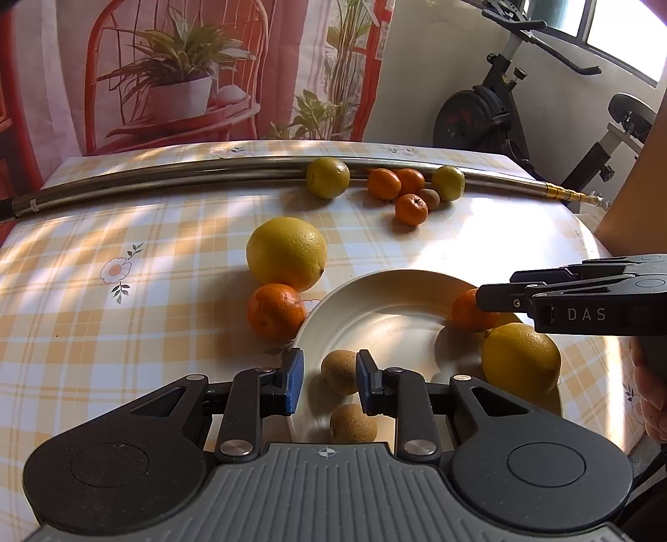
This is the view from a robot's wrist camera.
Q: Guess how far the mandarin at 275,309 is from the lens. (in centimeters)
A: approximately 19.0 cm
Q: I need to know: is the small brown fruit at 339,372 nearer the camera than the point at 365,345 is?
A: yes
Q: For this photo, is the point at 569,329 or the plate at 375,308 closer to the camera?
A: the point at 569,329
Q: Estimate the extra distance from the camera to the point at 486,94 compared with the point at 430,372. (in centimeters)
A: approximately 78.6 cm
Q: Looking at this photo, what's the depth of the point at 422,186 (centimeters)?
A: approximately 35.5 cm
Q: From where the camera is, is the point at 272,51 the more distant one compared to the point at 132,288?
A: yes
